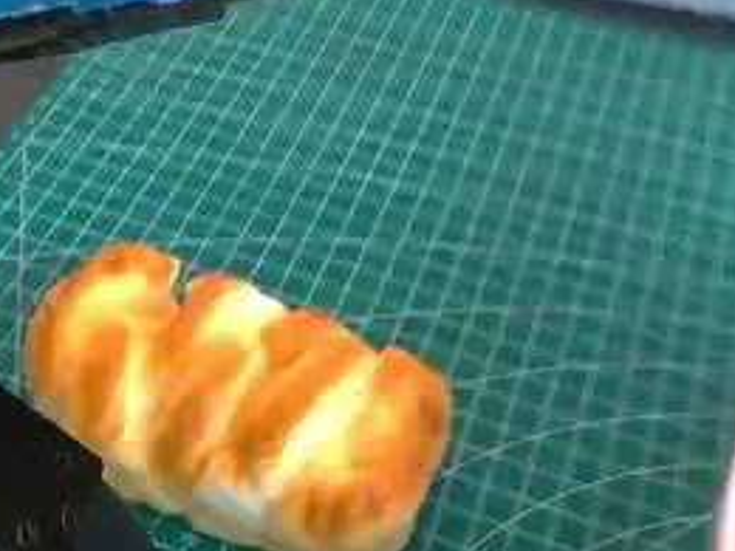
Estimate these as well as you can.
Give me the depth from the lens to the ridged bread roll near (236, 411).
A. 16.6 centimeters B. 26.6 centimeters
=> B.
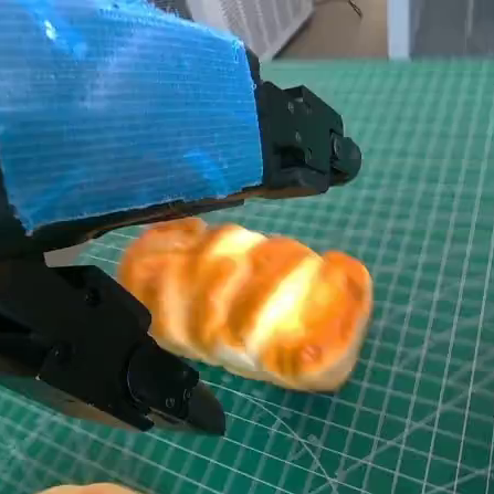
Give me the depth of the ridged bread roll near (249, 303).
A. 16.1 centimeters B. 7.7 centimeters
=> A.
